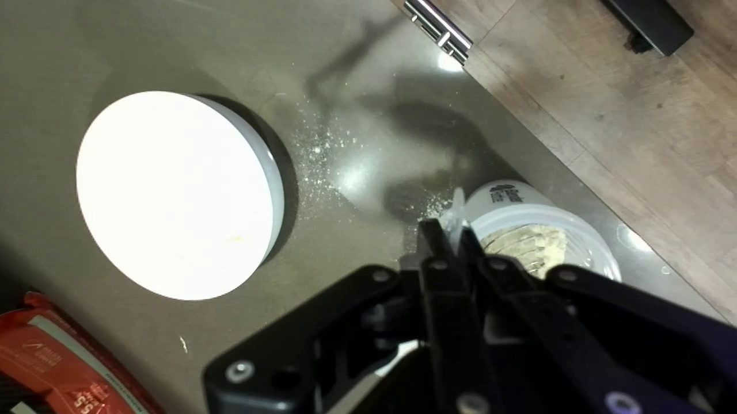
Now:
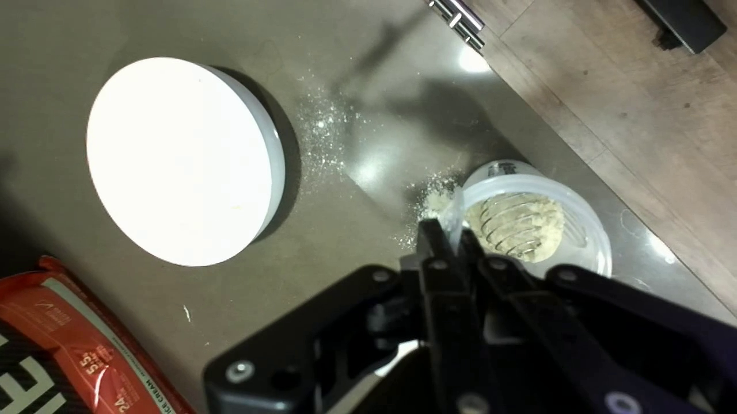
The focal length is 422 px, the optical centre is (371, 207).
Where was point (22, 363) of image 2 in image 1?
[13, 410]
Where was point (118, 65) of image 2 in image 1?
[105, 100]
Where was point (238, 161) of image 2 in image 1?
[235, 192]
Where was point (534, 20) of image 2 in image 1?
[510, 27]
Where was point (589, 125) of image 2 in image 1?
[568, 127]
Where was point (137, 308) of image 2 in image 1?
[130, 341]
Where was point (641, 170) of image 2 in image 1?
[619, 170]
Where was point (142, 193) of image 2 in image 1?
[136, 228]
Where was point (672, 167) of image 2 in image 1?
[648, 166]
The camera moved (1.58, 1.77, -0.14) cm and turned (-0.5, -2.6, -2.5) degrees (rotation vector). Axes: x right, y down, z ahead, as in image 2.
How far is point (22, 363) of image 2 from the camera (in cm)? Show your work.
In image 1: (13, 410)
Lens distortion: small
Corrected for the turn = (13, 410) rotated by (0.5, 2.6, 2.5) degrees = (38, 383)
Parallax in y = 383 - 363 = 20 px
Pixels from centre = 383 - 207 = 176 px
Depth = (focal length * move down - pixels from centre * move ahead) / parallax = (422 * 1.77 - 176 * (-0.14)) / 20 = (746.94 - (-24.64)) / 20 = 771.58 / 20 = 38.6 cm
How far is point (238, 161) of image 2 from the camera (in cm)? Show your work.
In image 1: (235, 192)
Lens distortion: small
Corrected for the turn = (235, 192) rotated by (0.5, 2.6, 2.5) degrees = (257, 183)
Parallax in y = 183 - 161 = 22 px
Pixels from centre = 183 - 207 = -24 px
Depth = (focal length * move down - pixels from centre * move ahead) / parallax = (422 * 1.77 - (-24) * (-0.14)) / 22 = (746.94 - 3.36) / 22 = 743.58 / 22 = 33.8 cm
